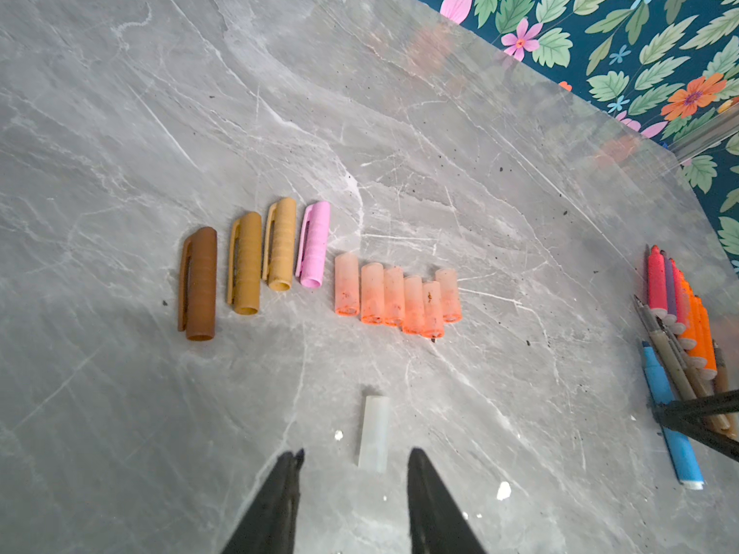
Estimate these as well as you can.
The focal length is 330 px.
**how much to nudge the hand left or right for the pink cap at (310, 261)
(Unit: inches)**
1.2 inches left

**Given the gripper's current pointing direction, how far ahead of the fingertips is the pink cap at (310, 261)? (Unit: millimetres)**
123 millimetres

